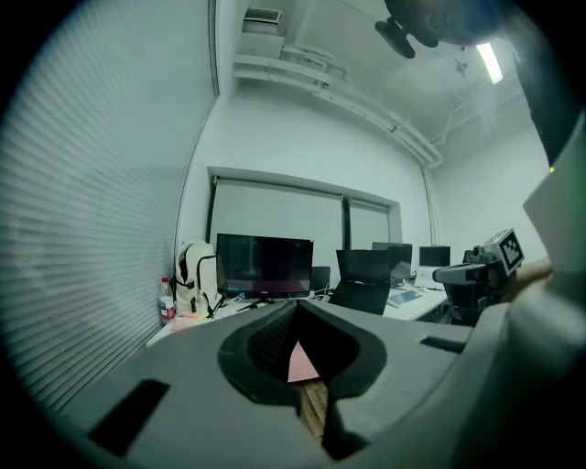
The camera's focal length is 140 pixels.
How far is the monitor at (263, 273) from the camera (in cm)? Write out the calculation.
Actual size ≈ 38.1 cm
Opposite edges: (262, 296), (265, 237)
Apparent size = √((265 − 262)² + (296 − 237)²) = 59 px
Depth = focal length × actual size / apparent size = 140 × 38.1 / 59 = 90.4 cm
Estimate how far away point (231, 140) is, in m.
1.061
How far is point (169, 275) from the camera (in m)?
0.576
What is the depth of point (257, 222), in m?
1.201
